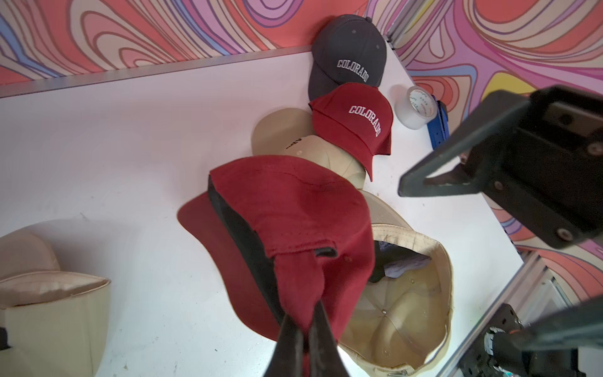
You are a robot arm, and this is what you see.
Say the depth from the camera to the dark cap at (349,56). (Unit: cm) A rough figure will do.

47 cm, roughly.

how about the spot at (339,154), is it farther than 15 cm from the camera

yes

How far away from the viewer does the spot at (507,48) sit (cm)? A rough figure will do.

It's 50 cm away.

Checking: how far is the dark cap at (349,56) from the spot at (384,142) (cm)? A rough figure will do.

Around 20 cm, point to point.

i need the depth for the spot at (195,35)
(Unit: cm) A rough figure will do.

That's 42 cm.

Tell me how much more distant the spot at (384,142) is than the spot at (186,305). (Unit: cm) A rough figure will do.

Depth difference is 19 cm.

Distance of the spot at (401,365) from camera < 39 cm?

yes

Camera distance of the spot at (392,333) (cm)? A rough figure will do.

Roughly 30 cm from the viewpoint.

